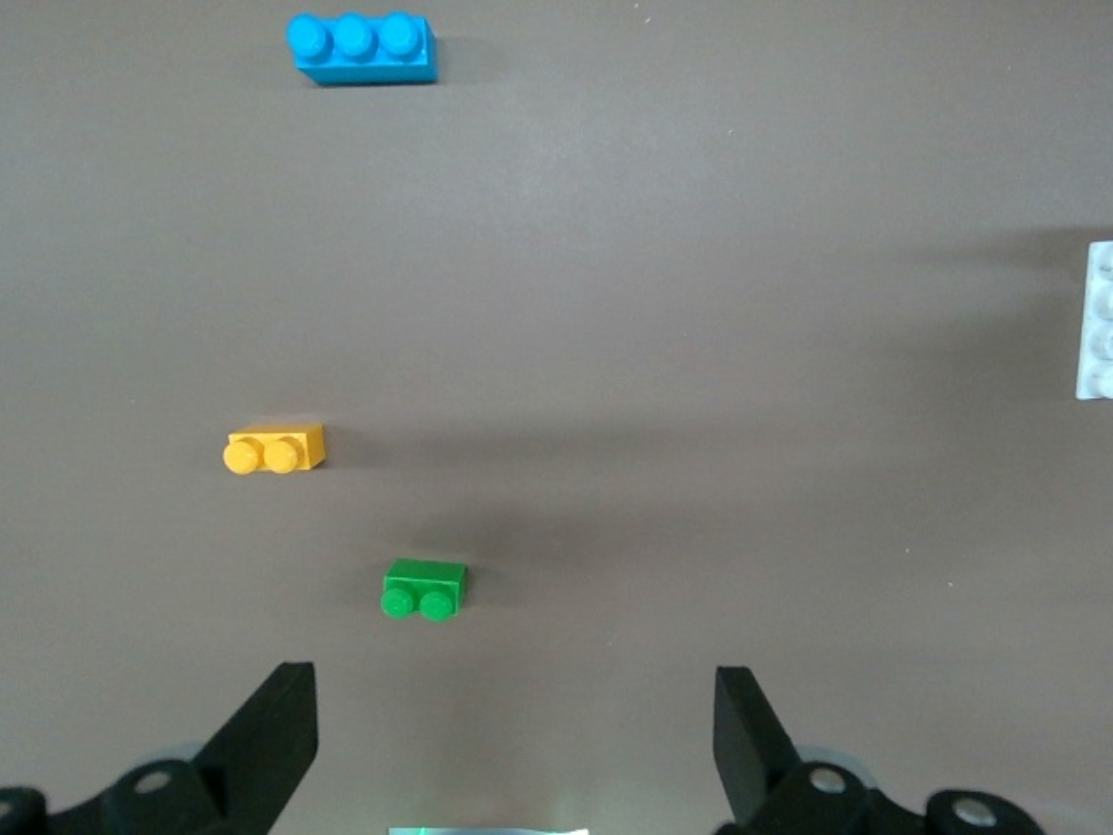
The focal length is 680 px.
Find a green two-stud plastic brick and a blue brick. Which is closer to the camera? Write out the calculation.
Green two-stud plastic brick: pixel (423, 587), depth ≈ 55.6 cm
Blue brick: pixel (350, 47), depth ≈ 45.9 cm
Compare the depths: 45.9 < 55.6
Closer to the camera: blue brick
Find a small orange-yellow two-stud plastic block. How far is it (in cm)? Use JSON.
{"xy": [291, 447], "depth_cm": 52.2}
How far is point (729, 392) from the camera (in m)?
0.561
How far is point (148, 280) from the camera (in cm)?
53.9
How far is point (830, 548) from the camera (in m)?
0.590
